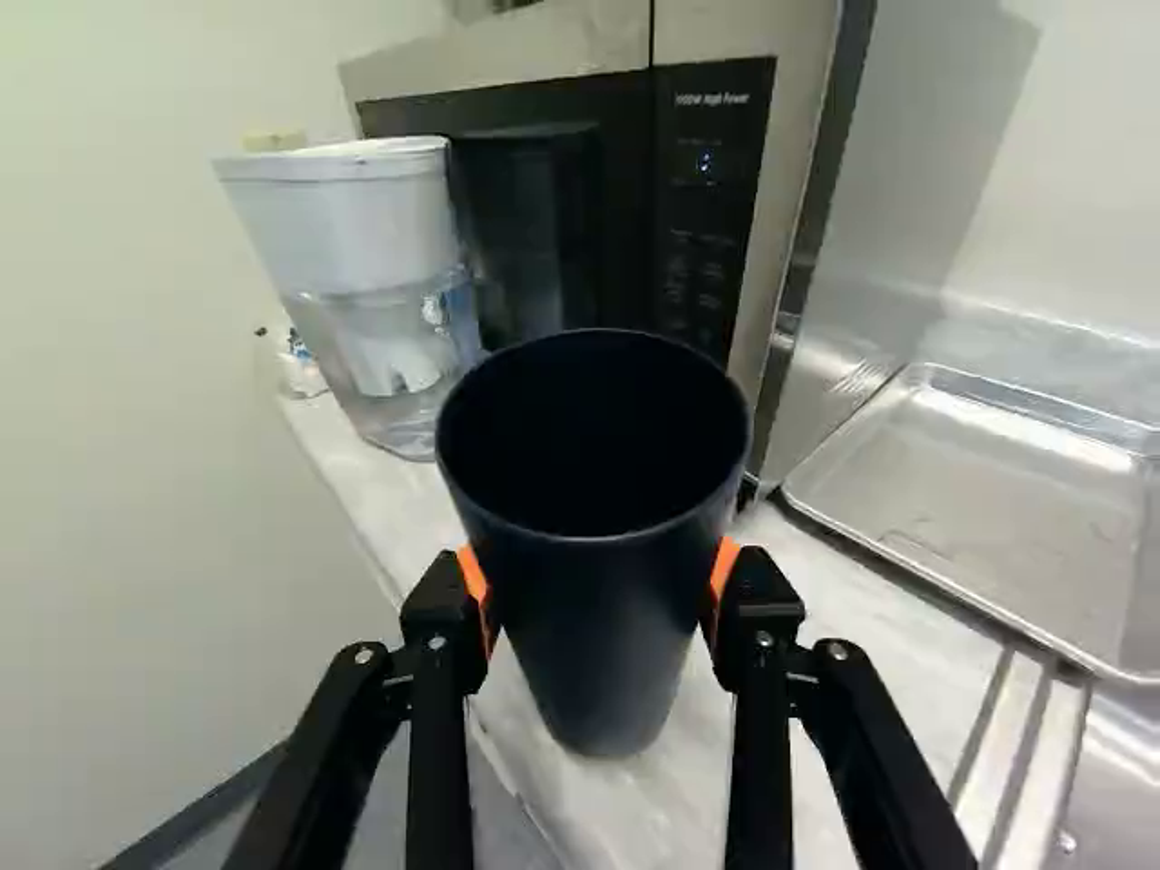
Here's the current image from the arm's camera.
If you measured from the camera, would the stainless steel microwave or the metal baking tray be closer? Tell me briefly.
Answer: The stainless steel microwave, by the look of it.
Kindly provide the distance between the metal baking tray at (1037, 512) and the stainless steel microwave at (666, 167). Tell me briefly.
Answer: Looks like 397 millimeters.
